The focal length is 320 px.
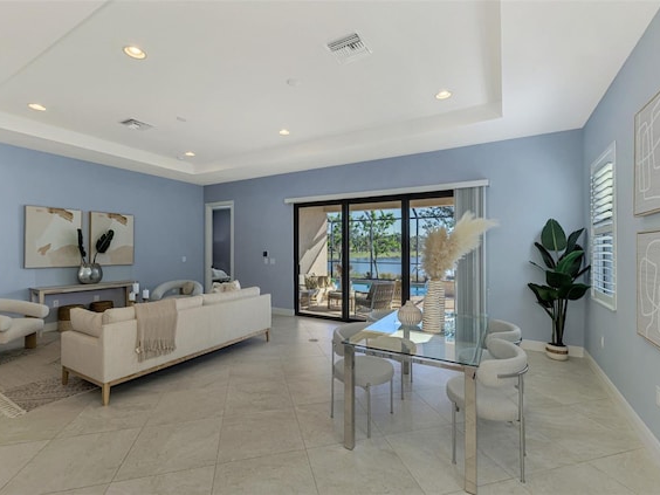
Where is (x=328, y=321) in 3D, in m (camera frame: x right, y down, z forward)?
(-0.04, 1.39, 6.09)

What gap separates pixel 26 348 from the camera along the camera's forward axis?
14.2ft

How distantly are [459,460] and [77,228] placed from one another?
6385 millimetres

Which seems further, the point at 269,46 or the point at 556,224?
the point at 556,224

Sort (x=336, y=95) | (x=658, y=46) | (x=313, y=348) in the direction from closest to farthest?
(x=658, y=46)
(x=336, y=95)
(x=313, y=348)

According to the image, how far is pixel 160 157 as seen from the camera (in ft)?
19.8

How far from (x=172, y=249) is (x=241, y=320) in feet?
12.0

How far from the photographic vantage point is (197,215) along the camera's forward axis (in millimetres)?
7520

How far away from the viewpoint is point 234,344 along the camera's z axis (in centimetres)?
466

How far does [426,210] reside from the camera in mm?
5292

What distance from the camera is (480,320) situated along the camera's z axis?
288cm

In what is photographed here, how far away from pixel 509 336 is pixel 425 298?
69 cm

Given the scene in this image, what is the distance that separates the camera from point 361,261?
589 cm

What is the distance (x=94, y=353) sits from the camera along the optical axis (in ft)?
9.45

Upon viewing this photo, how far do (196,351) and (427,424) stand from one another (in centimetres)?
256

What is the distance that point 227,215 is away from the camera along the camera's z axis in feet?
32.1

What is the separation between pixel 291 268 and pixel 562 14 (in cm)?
531

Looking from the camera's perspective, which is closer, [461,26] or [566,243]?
[461,26]

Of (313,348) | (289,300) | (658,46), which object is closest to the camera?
(658,46)

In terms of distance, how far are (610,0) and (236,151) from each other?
507cm

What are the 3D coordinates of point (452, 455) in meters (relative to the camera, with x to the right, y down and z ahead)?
(0.80, 1.36, 2.12)

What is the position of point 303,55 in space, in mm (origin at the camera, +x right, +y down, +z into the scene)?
(-235, -1696, 2855)

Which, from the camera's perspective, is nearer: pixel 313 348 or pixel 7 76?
pixel 7 76
